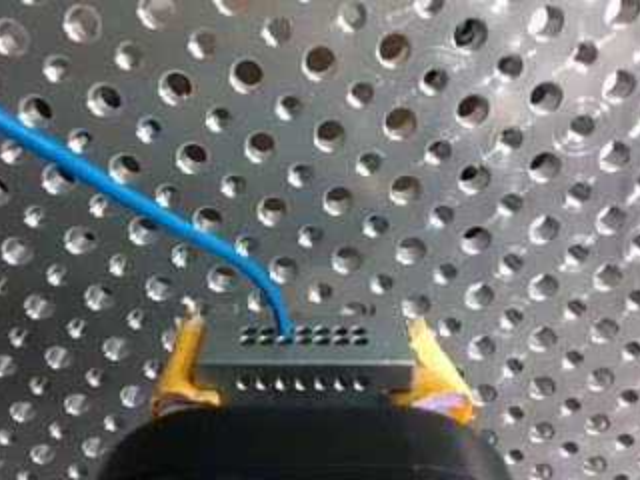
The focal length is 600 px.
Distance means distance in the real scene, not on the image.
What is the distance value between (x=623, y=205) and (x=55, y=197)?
0.558 feet

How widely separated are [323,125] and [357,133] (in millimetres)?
11

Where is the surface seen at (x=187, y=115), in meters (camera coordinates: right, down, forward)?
(-0.038, -0.035, 0.169)

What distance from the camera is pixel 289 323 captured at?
121 mm

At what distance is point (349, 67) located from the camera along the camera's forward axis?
0.166 metres

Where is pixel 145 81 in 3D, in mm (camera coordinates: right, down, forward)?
(-48, -44, 165)

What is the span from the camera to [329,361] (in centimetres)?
11.1

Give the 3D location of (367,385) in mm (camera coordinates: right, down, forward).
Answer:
(9, 27, 112)

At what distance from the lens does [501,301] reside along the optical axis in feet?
0.649

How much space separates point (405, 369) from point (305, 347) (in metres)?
0.019

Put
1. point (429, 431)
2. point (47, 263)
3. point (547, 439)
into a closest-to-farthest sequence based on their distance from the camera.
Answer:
point (429, 431)
point (47, 263)
point (547, 439)

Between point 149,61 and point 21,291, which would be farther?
point 21,291

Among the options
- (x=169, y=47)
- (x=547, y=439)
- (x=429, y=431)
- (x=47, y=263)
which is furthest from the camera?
(x=547, y=439)

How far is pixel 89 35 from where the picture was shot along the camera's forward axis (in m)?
0.161

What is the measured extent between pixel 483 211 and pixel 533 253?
22 mm

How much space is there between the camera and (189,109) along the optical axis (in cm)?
16.9

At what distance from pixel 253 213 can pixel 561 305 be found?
4.10 inches

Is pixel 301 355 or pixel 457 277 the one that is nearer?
pixel 301 355

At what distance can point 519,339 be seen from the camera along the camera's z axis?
204 millimetres

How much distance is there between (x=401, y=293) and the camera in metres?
0.195

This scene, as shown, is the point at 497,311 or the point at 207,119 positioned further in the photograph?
the point at 497,311

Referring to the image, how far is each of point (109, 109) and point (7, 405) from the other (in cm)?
11.5

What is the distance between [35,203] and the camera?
17.7cm
